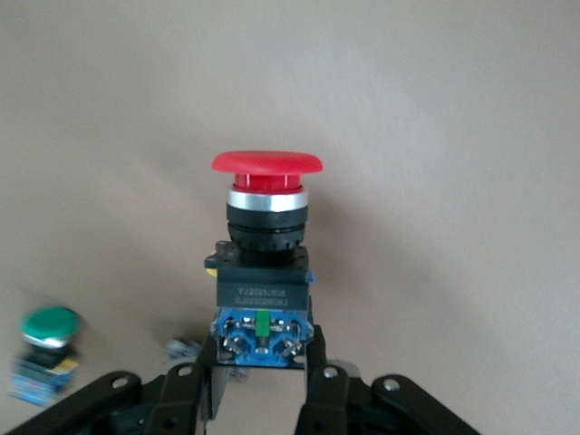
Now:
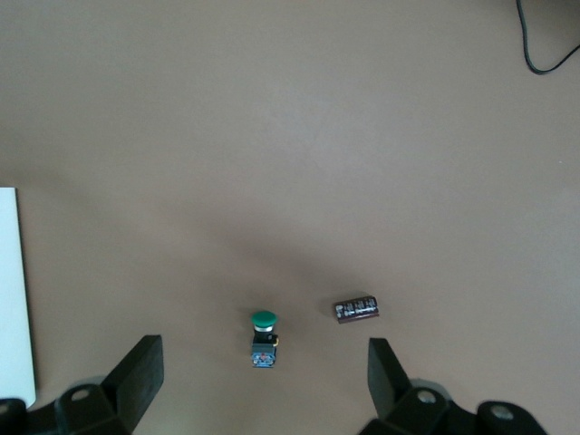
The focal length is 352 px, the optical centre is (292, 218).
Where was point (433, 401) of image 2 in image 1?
on the gripper
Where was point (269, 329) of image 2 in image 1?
[50, 345]
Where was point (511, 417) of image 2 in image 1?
on the gripper
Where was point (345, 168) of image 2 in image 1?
[254, 95]
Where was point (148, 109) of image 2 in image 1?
out of view
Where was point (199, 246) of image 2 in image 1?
out of view
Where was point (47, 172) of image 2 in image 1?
out of view
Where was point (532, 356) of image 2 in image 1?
out of view
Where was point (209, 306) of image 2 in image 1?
out of view
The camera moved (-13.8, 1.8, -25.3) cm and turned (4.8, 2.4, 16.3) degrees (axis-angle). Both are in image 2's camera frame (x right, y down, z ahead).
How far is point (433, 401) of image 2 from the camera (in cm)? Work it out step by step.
In image 1: it moves with the camera, so can't triangulate
Estimated depth ≈ 10.2 cm
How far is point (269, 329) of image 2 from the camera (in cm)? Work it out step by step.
In image 1: (50, 345)
Lens distortion: small
Corrected for the turn = (50, 345) rotated by (-4.8, -2.4, -16.3) degrees = (70, 454)
Disparity in x = 70 - 269 = -199 px
Pixels from centre = 70 - 292 = -222 px
Depth = (focal length · move right - pixels from centre · move ahead) / disparity = (352 · (-13.8) - (-222) · (-25.3)) / (-199) = (-4857.6 - 5616.6) / (-199) = -10474.2 / (-199) = 52.6 cm
